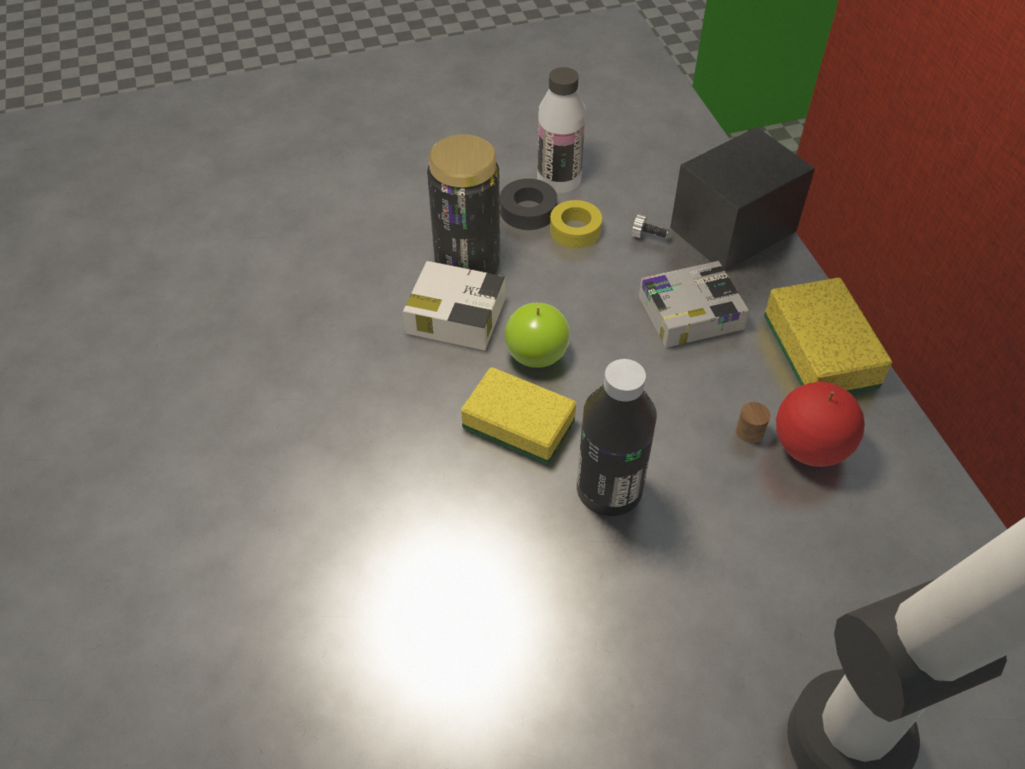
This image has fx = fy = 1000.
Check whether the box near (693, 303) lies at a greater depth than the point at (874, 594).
Yes
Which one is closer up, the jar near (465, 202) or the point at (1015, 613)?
The point at (1015, 613)
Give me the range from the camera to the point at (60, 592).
~79.8 centimeters
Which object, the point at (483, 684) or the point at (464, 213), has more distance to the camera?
The point at (464, 213)
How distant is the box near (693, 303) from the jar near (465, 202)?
~23.7 centimeters
